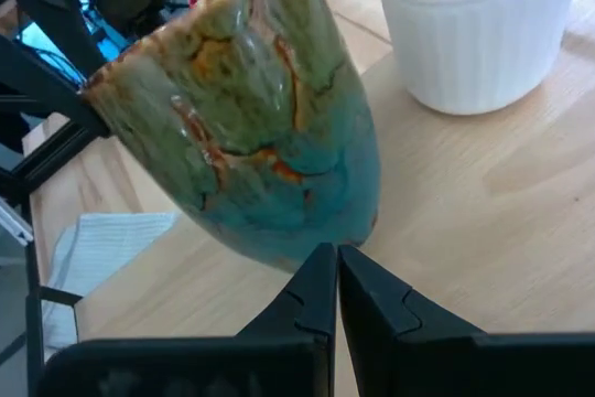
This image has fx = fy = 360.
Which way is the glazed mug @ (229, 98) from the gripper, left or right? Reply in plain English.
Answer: For alignment with the glazed mug @ (229, 98), the direction of travel is left.
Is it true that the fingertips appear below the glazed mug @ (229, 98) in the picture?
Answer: Yes.
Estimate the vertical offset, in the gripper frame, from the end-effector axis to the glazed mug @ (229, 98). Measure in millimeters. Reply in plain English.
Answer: The gripper's vertical error to the glazed mug @ (229, 98), expressed in its own frame, is 45 millimetres up.
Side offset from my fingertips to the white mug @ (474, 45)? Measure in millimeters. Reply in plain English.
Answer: For the fingers to line up with the white mug @ (474, 45), the hand should shift 62 millimetres to the right.
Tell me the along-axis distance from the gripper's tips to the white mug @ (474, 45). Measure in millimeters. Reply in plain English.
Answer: The gripper's remaining advance to be level with the white mug @ (474, 45) is 77 millimetres.
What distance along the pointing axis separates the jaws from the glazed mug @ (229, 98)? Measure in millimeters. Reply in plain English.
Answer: Counting only the direction the gripper points, the glazed mug @ (229, 98) is ahead of the jaw tips by 18 millimetres.
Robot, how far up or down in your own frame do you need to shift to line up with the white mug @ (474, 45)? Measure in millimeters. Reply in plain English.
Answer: For the arm to point straight at the white mug @ (474, 45), its up/down shift in the gripper's own frame is 63 millimetres up.
